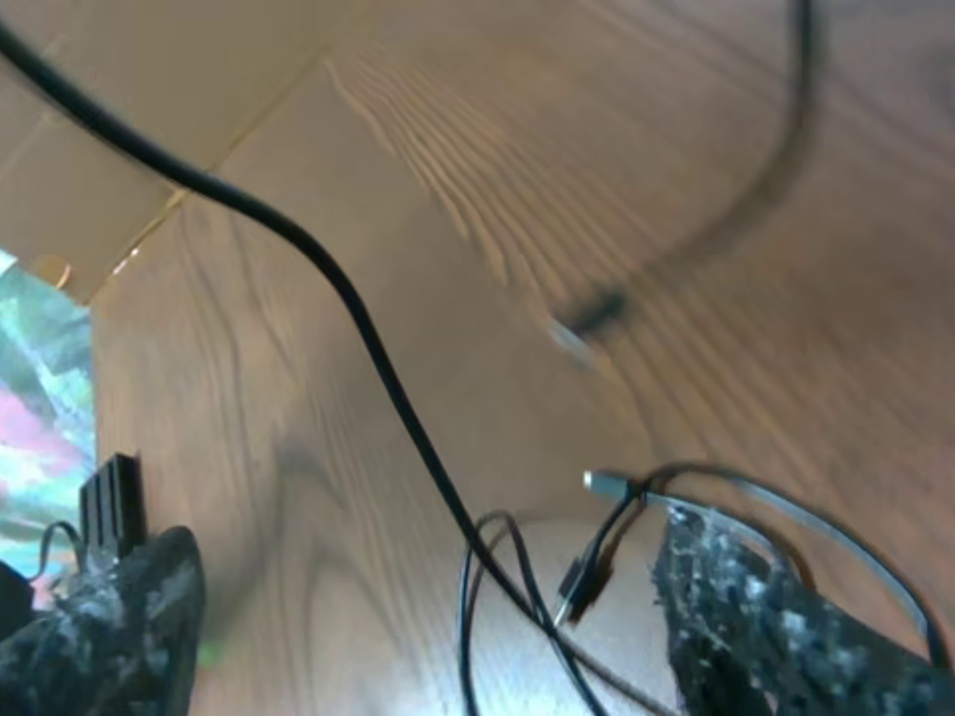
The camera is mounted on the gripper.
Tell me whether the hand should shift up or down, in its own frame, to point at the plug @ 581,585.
Down.
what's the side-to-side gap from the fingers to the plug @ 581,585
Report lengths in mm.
84 millimetres to the right.
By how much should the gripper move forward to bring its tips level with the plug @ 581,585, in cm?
Around 17.9 centimetres.
